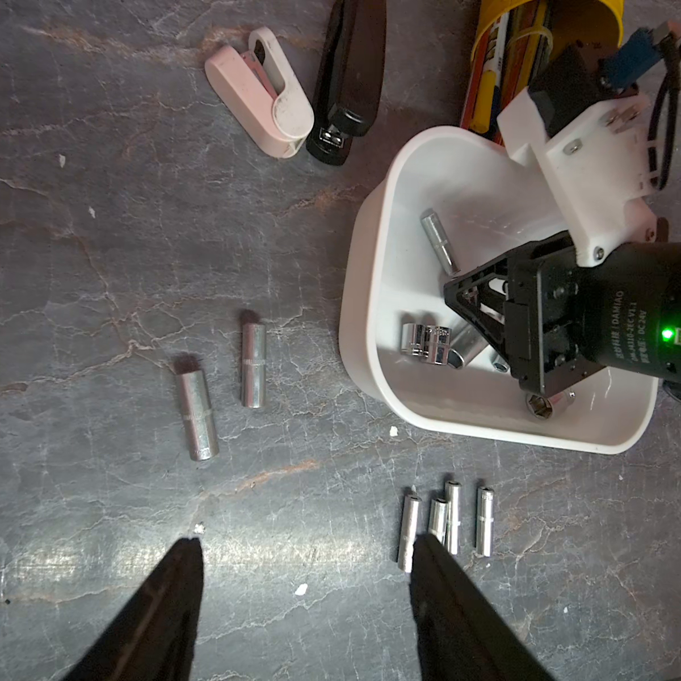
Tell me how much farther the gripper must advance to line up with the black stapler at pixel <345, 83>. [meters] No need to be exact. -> around 0.20 m
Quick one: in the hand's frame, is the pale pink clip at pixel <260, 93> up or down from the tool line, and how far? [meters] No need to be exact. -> up: 0.11 m
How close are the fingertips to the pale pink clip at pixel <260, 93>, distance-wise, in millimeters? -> around 229 mm
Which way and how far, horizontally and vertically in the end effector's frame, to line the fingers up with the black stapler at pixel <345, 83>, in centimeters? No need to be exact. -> right: 2 cm, then up: 11 cm
